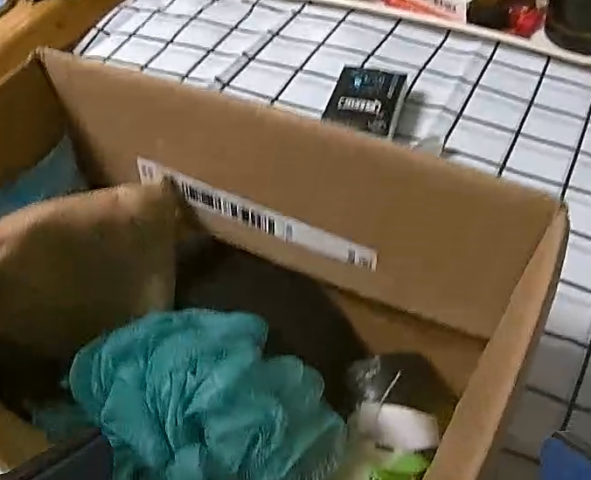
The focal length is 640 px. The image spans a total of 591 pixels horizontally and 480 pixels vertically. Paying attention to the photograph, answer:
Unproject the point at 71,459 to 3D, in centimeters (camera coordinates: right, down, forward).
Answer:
(-3.9, 3.7, 10.3)

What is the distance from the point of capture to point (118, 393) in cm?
25.0

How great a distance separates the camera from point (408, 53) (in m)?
0.540

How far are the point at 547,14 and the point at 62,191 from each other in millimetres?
440

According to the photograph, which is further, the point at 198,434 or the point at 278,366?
the point at 278,366

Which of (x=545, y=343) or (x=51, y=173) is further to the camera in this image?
(x=545, y=343)

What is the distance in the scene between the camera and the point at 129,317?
1.012 ft

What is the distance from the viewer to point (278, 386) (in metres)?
0.261

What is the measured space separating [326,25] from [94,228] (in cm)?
36.2

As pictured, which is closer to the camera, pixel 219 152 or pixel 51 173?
pixel 219 152

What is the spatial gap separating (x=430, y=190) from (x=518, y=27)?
15.27 inches

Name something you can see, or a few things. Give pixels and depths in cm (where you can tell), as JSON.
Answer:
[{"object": "teal mesh sponge", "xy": [209, 406]}, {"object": "cardboard box", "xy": [454, 229], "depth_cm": 23.5}]

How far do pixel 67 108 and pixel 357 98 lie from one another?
0.732 ft

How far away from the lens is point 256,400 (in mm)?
248

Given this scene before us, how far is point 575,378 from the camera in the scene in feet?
1.106

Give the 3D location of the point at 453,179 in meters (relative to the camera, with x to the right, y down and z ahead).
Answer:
(0.054, -0.021, 0.221)

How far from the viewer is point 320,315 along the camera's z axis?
1.046ft

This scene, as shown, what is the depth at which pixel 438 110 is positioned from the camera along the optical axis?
0.492m
